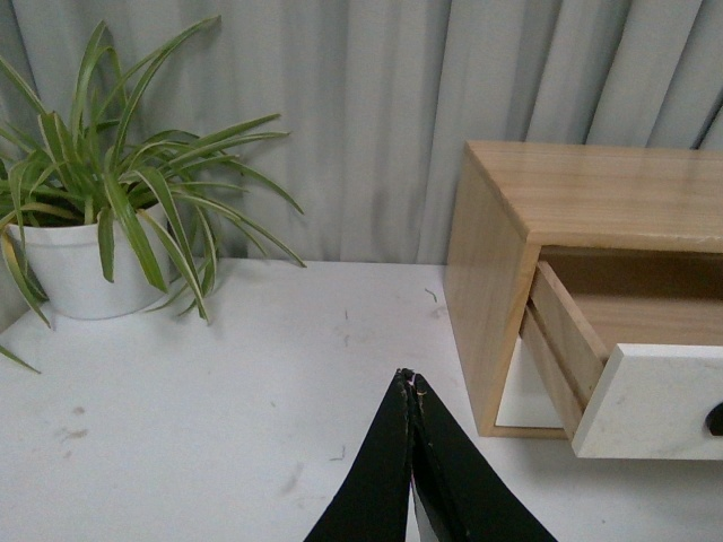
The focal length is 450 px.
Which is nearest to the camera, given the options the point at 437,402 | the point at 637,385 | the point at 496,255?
the point at 437,402

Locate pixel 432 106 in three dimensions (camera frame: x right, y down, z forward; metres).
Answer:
(0.088, -0.214, 0.562)

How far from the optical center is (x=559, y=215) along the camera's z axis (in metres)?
0.337

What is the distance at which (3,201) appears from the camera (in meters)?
0.471

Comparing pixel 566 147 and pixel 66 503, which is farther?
pixel 566 147

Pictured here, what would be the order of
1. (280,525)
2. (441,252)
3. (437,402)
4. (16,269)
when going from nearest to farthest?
(437,402)
(280,525)
(16,269)
(441,252)

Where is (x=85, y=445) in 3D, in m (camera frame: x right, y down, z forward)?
(-0.243, 0.148, 0.393)

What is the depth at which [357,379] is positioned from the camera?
18.81 inches

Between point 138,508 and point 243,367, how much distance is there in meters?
0.169

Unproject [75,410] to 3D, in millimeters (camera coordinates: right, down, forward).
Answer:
(-274, 127, 427)

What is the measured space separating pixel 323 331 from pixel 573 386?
1.078 feet

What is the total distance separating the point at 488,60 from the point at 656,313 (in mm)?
333

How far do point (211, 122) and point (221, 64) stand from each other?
7.2cm

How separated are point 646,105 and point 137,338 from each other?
2.179 ft

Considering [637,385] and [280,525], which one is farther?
[280,525]

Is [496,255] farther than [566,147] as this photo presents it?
No

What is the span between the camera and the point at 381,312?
0.587m

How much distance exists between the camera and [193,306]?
1.894 ft

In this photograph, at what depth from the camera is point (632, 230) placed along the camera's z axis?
315 millimetres

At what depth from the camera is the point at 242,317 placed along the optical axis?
1.850ft

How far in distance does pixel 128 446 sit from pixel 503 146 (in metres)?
0.496

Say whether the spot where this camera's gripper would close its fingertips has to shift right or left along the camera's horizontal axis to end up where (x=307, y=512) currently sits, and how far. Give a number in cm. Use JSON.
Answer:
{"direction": "left", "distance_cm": 5.0}

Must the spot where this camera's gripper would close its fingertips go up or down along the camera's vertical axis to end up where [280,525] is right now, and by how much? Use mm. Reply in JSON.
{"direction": "down", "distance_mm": 166}

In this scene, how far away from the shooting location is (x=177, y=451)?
39.2cm

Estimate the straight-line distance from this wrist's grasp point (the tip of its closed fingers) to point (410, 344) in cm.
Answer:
43.7

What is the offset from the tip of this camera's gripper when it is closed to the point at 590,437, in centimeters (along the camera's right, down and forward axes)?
(11.7, 6.6, 14.4)

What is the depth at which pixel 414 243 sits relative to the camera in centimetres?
67.7
